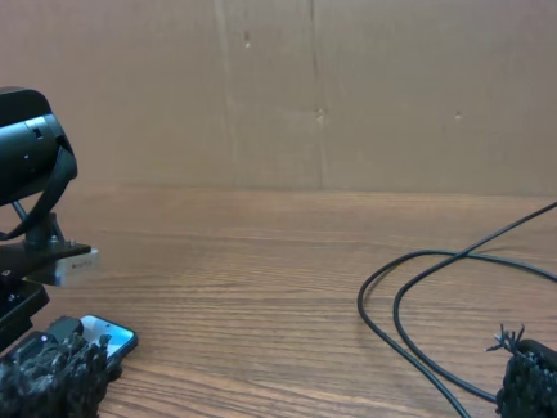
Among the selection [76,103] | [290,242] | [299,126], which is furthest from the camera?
[76,103]

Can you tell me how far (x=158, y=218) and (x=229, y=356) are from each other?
320 mm

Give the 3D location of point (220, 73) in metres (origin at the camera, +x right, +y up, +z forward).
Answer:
(-0.085, 0.201, 0.628)

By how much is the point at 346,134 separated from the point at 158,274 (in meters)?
0.32

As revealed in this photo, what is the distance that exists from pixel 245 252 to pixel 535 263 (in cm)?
32.0

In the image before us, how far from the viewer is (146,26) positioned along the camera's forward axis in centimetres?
63.6

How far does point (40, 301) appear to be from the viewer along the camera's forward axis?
297mm

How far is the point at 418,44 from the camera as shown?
20.64 inches

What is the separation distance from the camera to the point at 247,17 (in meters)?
0.58

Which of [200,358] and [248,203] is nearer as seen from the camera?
[200,358]

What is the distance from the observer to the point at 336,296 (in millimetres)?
407

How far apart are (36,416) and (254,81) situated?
58.5 centimetres

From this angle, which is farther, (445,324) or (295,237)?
(295,237)

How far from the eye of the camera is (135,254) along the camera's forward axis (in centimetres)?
53.2

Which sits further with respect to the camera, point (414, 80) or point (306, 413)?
point (414, 80)

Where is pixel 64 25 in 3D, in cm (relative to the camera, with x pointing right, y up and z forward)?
(-33.5, 29.0, 67.9)

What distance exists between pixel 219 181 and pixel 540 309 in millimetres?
500

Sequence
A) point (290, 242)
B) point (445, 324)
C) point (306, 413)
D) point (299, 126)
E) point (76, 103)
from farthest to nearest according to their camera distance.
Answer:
point (76, 103)
point (299, 126)
point (290, 242)
point (445, 324)
point (306, 413)

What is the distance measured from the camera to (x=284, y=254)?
19.27 inches

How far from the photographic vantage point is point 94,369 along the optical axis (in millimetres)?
93

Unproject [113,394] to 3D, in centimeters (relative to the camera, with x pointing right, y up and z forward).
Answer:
(-12.7, -14.4, 33.2)

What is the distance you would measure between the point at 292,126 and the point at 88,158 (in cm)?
39.4

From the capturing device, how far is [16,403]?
0.228 feet
